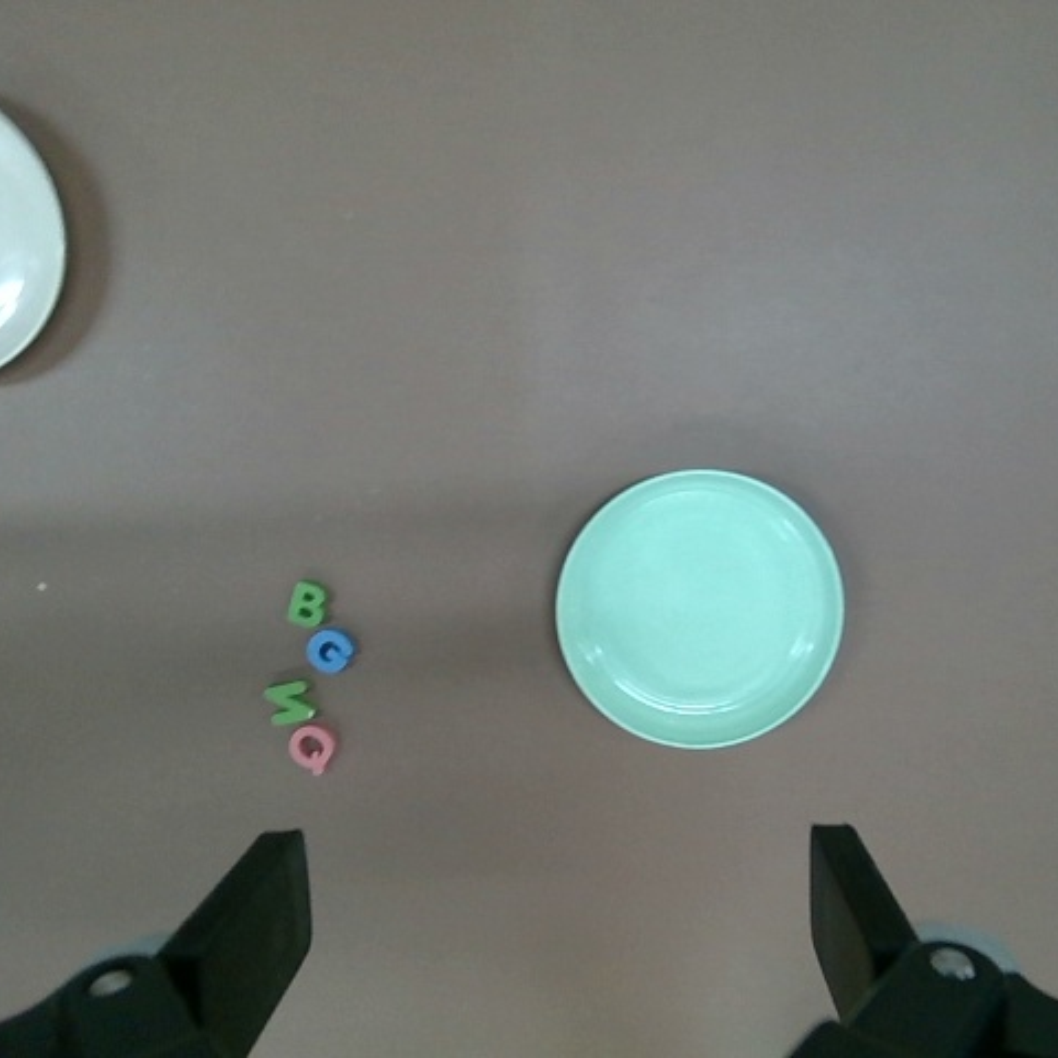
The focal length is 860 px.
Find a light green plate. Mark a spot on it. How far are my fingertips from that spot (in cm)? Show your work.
Where the fingertips would meet: at (559, 843), depth ≈ 16.4 cm
Light green plate: at (702, 596), depth ≈ 61.3 cm
Ahead = object depth − fingertip depth = 61.3 − 16.4 = 44.9 cm
Right of the fingertips ≈ 7.3 cm
Down from the fingertips ≈ -1.4 cm
Distance = √(ahead² + right² + down²) = √(44.9² + 7.3² + (-1.4)²) = 45.5 cm
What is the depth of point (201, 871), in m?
0.655
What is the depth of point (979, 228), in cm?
57.6
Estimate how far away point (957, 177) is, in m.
0.572
